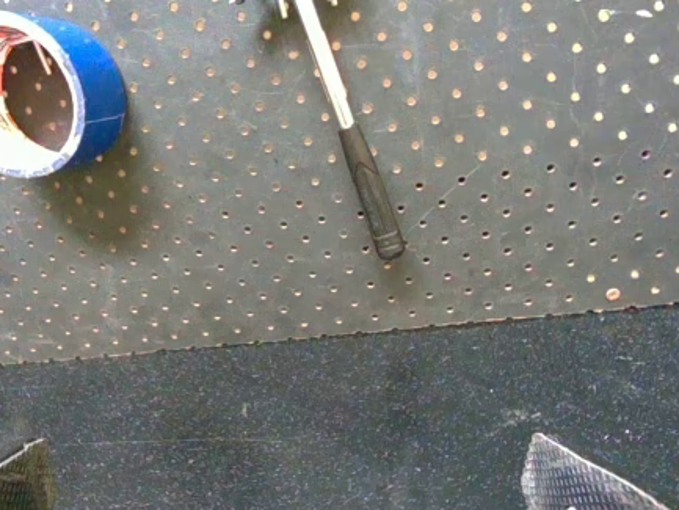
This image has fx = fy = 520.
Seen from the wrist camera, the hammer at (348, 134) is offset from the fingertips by 3.1 cm to the right.
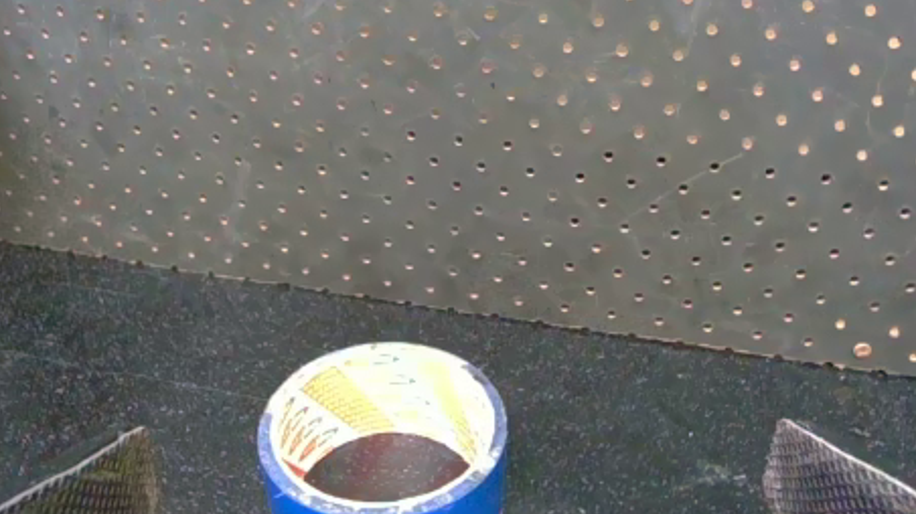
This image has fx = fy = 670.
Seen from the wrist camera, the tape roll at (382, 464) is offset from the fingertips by 3.8 cm to the left.
